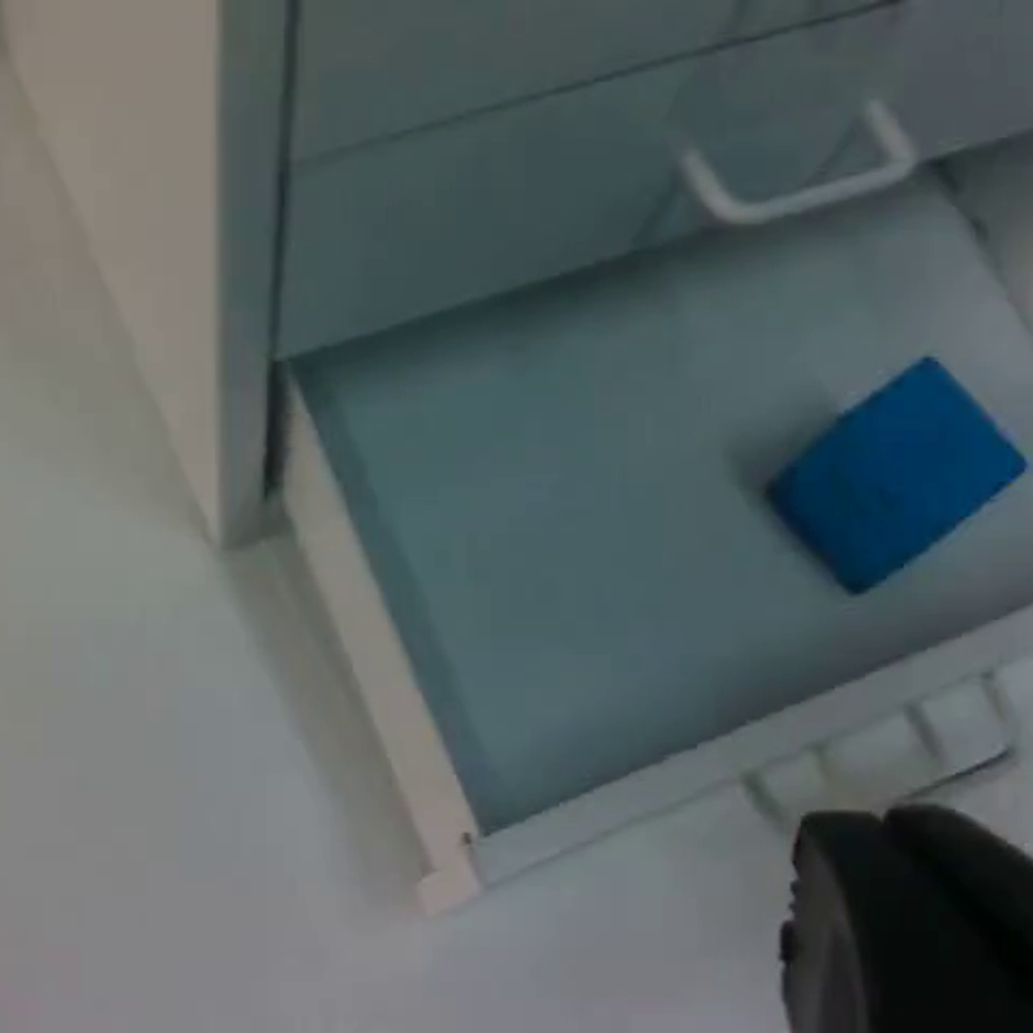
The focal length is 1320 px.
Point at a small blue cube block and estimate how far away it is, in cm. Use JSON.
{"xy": [915, 457], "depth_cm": 43.9}
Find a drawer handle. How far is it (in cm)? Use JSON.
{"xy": [732, 209], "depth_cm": 38.4}
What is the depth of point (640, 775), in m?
0.37
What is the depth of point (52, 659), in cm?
43.9
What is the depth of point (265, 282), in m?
0.34
